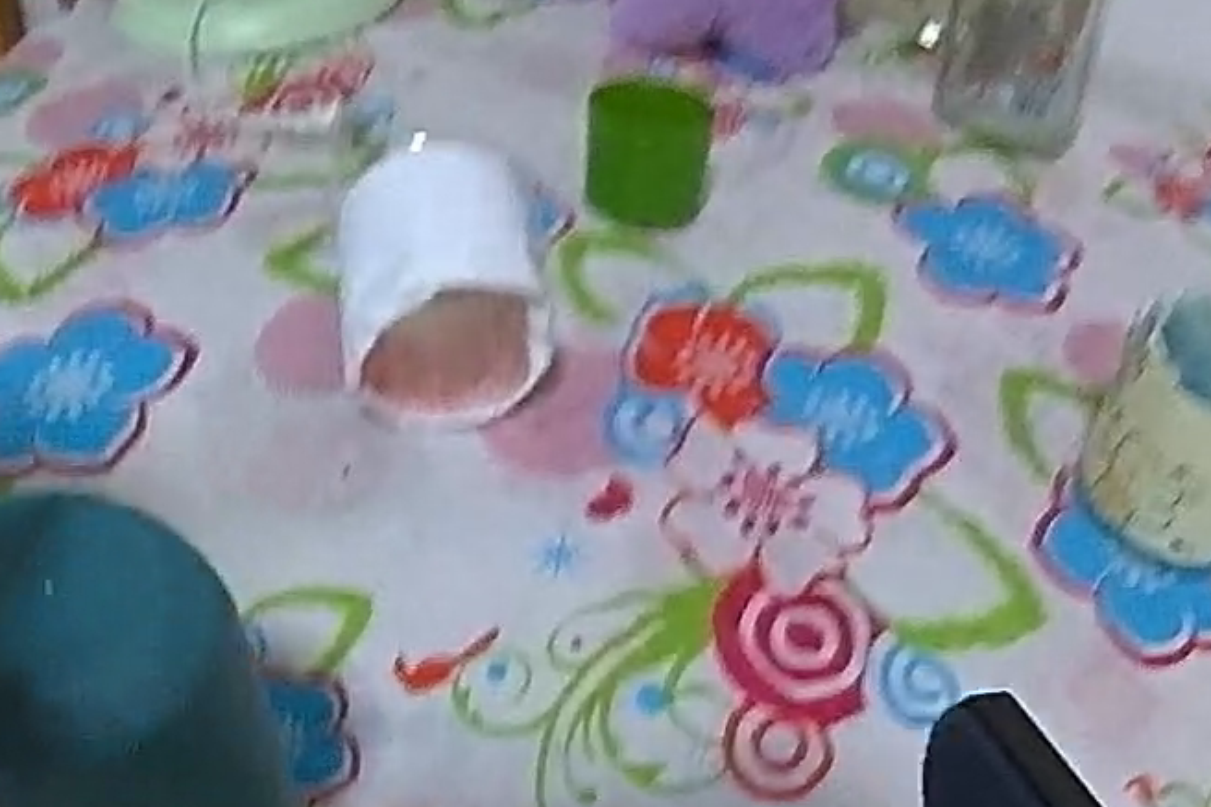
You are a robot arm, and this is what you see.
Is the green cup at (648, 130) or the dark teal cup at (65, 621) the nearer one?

dark teal cup

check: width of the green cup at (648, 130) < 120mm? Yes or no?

Yes.

